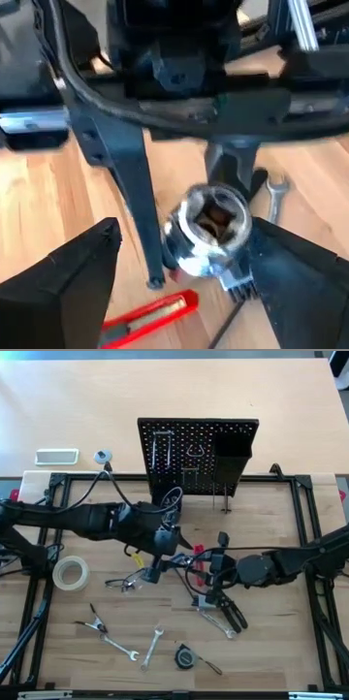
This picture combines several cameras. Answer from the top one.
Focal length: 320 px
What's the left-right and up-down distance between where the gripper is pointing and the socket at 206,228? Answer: Right by 0.5 cm, then up by 0.8 cm.
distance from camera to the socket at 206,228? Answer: Approx. 9.7 cm.
